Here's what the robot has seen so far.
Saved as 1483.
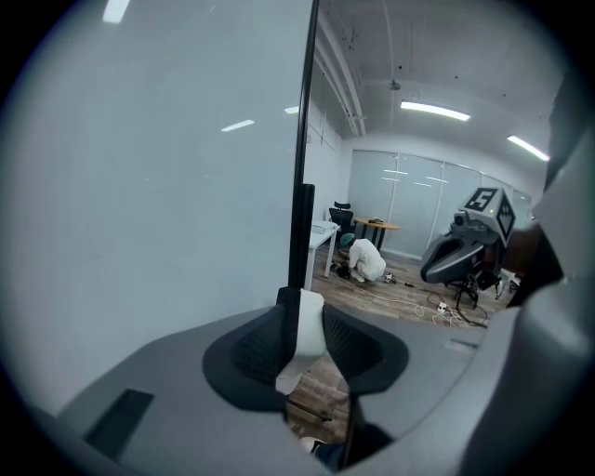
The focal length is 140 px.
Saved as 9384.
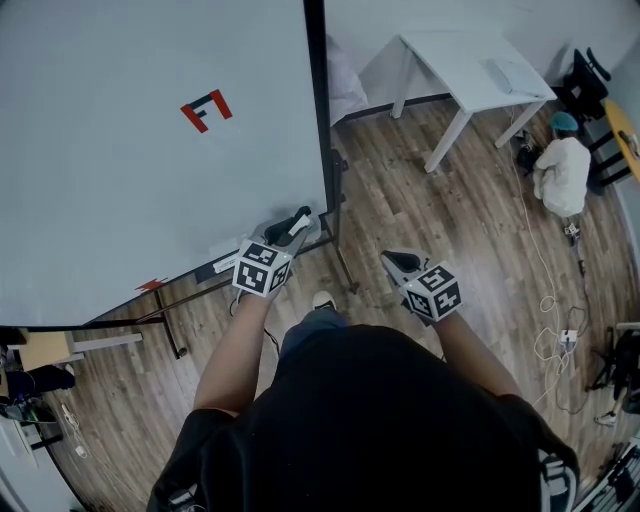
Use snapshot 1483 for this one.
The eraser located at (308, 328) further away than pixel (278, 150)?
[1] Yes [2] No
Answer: 2
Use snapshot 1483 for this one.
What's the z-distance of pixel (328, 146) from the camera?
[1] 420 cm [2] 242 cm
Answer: 2
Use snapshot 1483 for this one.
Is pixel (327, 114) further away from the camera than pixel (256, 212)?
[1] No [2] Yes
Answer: 2
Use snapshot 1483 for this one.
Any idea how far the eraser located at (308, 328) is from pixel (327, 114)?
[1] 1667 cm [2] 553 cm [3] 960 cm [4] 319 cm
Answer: 4
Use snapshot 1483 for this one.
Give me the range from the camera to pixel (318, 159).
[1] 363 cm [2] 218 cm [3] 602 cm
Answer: 2
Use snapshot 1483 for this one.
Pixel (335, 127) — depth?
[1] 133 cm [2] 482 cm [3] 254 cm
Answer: 3
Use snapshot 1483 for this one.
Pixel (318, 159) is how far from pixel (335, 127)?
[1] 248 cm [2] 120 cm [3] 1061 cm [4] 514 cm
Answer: 2
